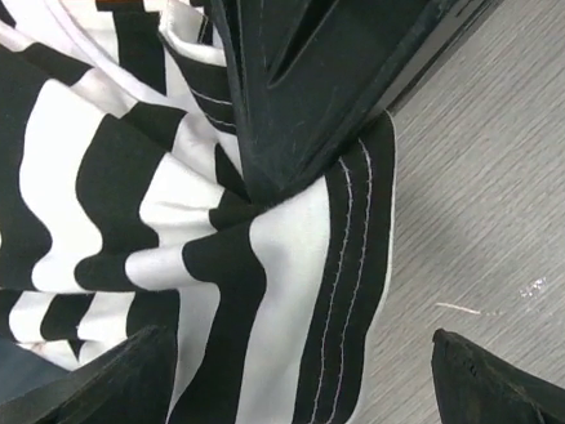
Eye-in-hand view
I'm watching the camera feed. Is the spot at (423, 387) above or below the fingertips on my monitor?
In the photo, the spot at (423, 387) is below the fingertips.

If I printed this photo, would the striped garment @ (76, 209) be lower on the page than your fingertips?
Nope.

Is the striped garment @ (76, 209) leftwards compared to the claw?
yep

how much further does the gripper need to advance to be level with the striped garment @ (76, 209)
The striped garment @ (76, 209) is 66 mm ahead.

